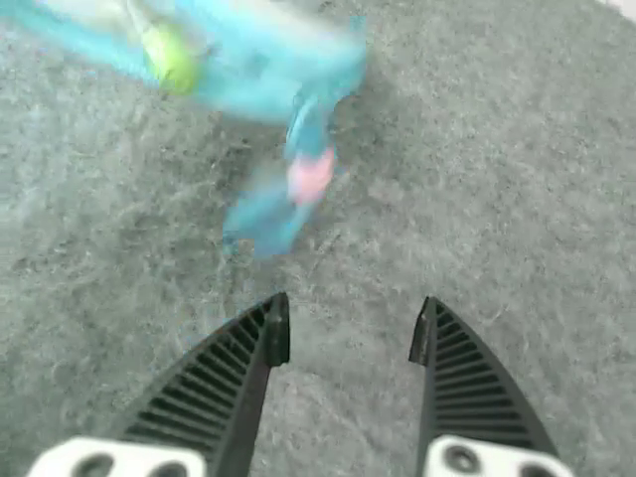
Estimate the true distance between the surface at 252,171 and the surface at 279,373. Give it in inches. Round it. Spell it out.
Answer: five inches
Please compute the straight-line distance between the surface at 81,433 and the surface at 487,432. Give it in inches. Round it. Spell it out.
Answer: nine inches
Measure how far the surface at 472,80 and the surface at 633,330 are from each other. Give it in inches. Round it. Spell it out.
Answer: eight inches
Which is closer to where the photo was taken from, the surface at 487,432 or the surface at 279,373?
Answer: the surface at 487,432
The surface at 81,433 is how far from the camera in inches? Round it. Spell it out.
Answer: nine inches
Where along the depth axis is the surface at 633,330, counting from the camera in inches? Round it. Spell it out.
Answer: eleven inches
